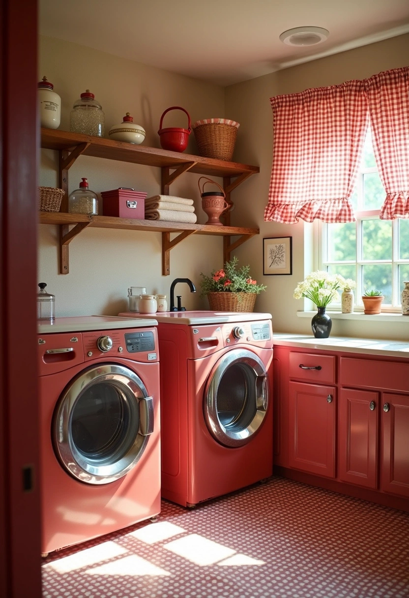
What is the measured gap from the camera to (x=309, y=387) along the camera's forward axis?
322cm

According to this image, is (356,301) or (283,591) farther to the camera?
(356,301)

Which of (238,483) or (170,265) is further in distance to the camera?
(170,265)

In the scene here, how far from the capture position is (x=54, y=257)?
317 cm

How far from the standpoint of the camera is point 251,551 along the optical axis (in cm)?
253

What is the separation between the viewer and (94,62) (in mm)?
3379

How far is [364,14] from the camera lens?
2.99 meters

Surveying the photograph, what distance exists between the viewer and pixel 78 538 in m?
2.51

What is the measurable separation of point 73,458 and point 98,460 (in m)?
0.20

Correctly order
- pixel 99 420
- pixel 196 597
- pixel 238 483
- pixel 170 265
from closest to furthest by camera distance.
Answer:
pixel 196 597
pixel 99 420
pixel 238 483
pixel 170 265

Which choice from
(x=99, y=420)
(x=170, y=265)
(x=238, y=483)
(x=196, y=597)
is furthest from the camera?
(x=170, y=265)

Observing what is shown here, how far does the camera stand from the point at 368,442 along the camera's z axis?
2.96 meters

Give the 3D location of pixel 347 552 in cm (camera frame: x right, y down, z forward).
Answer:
(63, 113, 250)

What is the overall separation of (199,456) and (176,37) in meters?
2.37

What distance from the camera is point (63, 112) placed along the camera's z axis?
3.22m

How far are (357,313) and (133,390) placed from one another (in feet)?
5.09

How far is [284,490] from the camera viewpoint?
10.7 feet

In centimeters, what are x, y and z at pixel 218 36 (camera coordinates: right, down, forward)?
(8, -152, 326)

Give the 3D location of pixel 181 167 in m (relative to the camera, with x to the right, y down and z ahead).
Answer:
(-0.15, -0.84, 3.58)

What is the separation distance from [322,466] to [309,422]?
0.82 feet

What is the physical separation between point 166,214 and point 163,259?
0.42 metres

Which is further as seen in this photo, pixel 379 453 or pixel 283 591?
pixel 379 453

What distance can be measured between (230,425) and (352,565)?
41.2 inches
